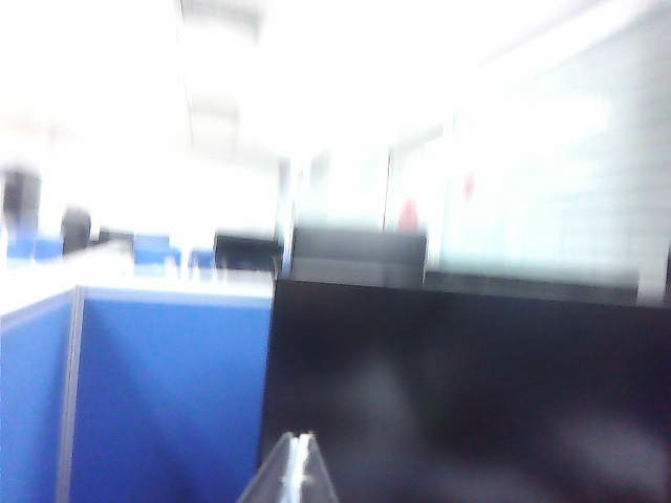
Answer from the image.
The surface at (x=8, y=388) — depth? A rough figure will do.
Answer:
The camera is 0.4 m from the surface at (x=8, y=388).
Estimate depth: the surface at (x=641, y=155). A rough figure will do.
Answer:
I'd estimate 1.8 m.
Which sits closer to the camera, the surface at (x=4, y=184) or the surface at (x=202, y=131), in this frame?
Answer:
It's the surface at (x=4, y=184).
Which is closest to the camera between the surface at (x=624, y=191) and the surface at (x=472, y=63)?
Answer:
Pretty sure it's the surface at (x=624, y=191).
What's the depth to the surface at (x=56, y=147)? A rough figure will do.
Answer:
The surface at (x=56, y=147) sits about 3.6 m away.
How distant is the surface at (x=641, y=155) from the surface at (x=202, y=131)? A rough figure will do.
Answer:
The distance is about 3.2 m.
